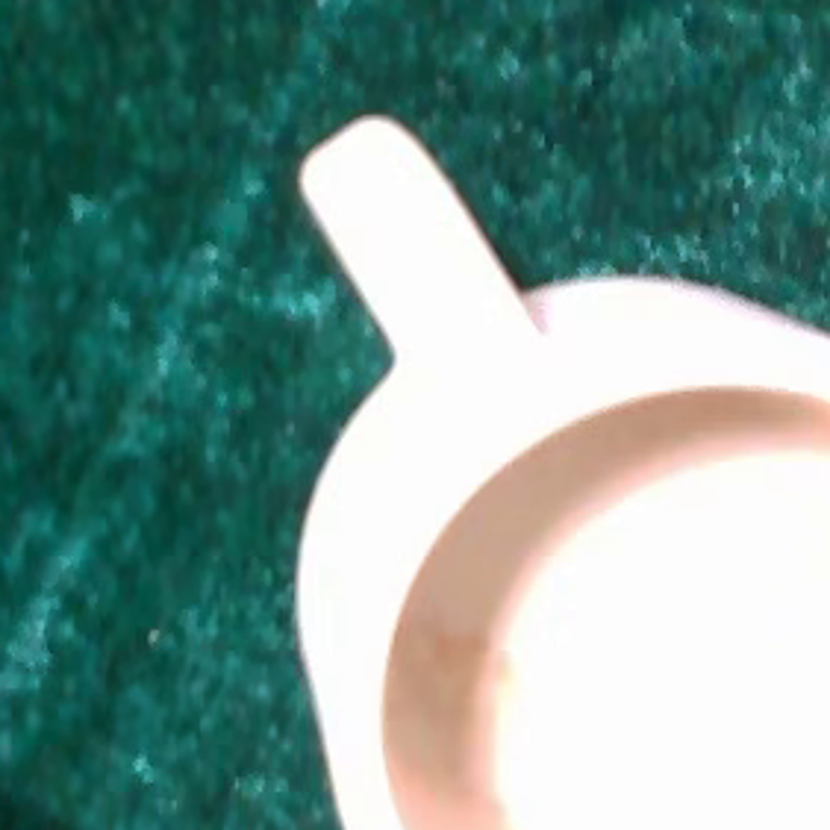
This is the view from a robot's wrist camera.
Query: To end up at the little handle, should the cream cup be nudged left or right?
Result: left
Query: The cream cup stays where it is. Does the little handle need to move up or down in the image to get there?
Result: down
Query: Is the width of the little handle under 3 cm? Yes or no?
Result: yes
